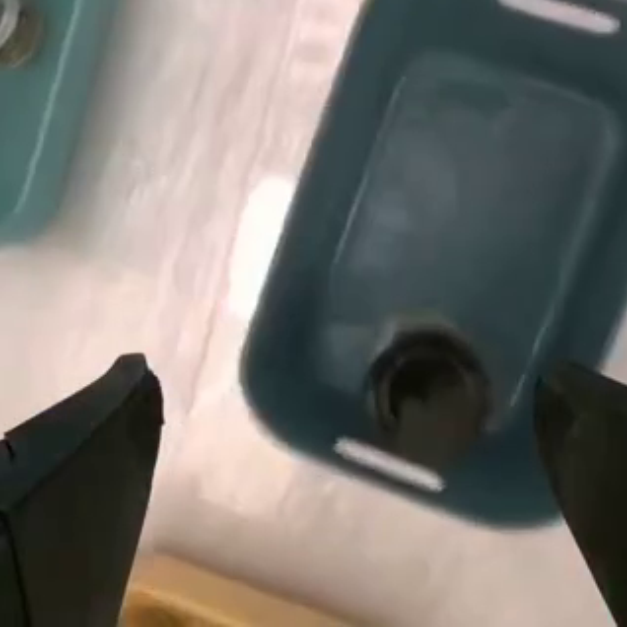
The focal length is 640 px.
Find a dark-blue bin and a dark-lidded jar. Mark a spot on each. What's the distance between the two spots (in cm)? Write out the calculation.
Dark-blue bin: pixel (519, 213), depth ≈ 31.0 cm
Dark-lidded jar: pixel (428, 385), depth ≈ 21.8 cm
Gap in the image plane ≈ 9.4 cm
Depth gap = 31.0 − 21.8 = 9.2 cm
Total distance = √(gap in the image plane² + depth gap²) = √(9.4² + 9.2²) = 13.2 cm
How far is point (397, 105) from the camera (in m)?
0.314
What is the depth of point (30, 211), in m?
0.312
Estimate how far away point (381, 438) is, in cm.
27.8
